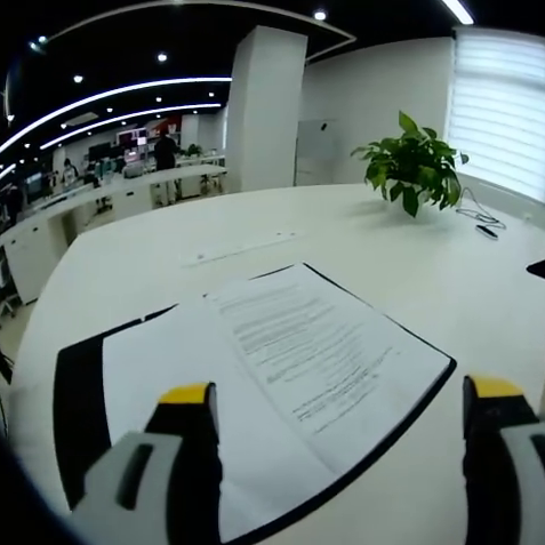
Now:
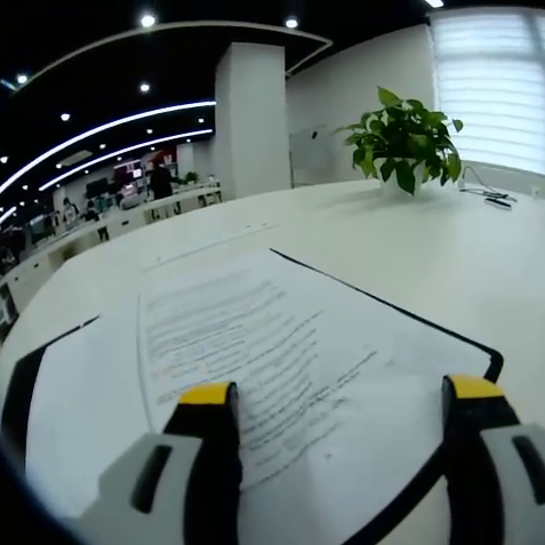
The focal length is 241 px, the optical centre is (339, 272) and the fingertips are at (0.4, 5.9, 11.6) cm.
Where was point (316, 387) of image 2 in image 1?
[351, 389]
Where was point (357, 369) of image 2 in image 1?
[377, 376]
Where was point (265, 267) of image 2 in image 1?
[308, 283]
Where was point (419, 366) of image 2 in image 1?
[415, 374]
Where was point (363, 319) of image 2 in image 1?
[383, 336]
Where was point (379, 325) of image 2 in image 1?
[392, 341]
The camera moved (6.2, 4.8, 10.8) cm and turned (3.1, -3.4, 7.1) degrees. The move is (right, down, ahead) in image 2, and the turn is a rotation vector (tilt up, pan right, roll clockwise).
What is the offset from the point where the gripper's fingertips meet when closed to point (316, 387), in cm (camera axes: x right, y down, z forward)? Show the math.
Same point in image 1: (351, 389)
Lens distortion: too large to triangulate
Depth: about 11.7 cm
Right of the camera: about -1.2 cm
Down from the camera: about 6.1 cm
Offset = (right, down, depth) - fingertips = (-1.2, 6.1, 11.7) - (0.4, 5.9, 11.6) = (-1.6, 0.2, 0.1) cm
Between the fingers? yes
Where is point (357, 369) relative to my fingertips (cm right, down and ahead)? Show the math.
Same point in image 1: (377, 376)
Lens distortion: too large to triangulate
Depth: about 12.7 cm
Right of the camera: about 1.0 cm
Down from the camera: about 5.5 cm
Offset = (right, down, depth) - fingertips = (1.0, 5.5, 12.7) - (0.4, 5.9, 11.6) = (0.6, -0.4, 1.1) cm
Between the fingers? maybe
